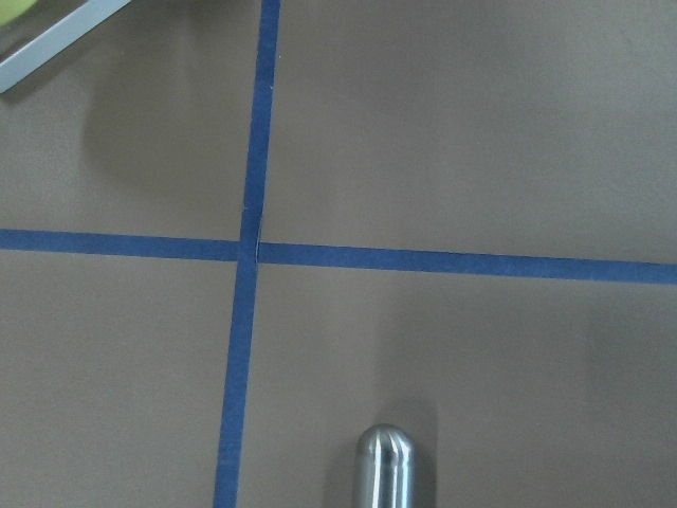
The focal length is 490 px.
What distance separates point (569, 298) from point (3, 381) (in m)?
0.257

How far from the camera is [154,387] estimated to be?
21.8 cm

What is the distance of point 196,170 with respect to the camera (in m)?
0.236

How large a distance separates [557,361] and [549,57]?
0.487 ft

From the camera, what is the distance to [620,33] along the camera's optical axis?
24.7 cm

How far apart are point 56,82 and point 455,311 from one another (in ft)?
0.739

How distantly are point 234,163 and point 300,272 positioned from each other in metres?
0.062

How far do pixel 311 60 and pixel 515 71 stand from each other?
0.102m

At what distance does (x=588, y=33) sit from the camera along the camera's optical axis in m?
0.247

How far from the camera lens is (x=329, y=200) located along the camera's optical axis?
0.233m

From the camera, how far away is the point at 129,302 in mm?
225

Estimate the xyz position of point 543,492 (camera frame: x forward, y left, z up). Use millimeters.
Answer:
(208, -87, -100)

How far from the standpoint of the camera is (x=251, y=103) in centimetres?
24.2

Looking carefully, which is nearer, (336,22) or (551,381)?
(551,381)

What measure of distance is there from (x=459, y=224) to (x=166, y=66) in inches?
6.49

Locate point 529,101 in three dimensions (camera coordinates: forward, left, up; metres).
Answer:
(0.241, -0.093, 0.076)

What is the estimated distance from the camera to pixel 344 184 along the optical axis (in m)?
0.234

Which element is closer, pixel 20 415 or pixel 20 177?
pixel 20 415

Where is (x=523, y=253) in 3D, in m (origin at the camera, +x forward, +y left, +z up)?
(0.227, -0.085, 0.002)

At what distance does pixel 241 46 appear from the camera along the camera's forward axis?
9.77 inches

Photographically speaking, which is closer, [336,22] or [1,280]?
[1,280]
